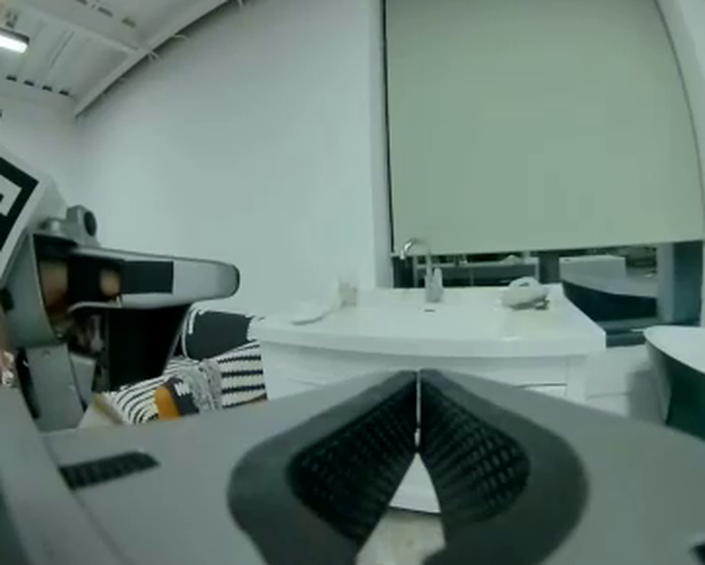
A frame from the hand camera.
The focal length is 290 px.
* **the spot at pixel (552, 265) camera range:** 112.6 centimetres.
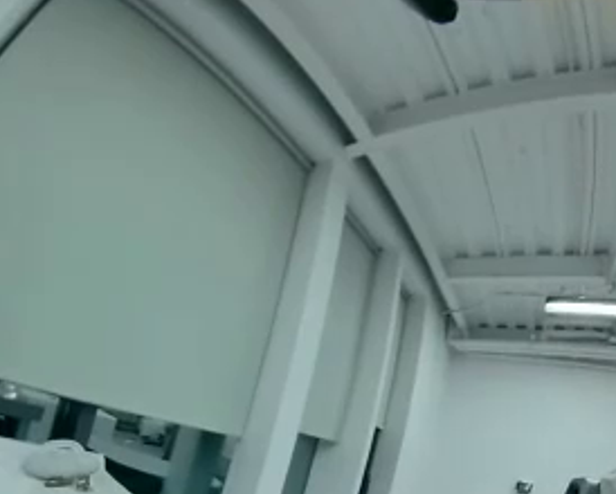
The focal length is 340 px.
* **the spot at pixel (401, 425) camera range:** 286.5 centimetres.
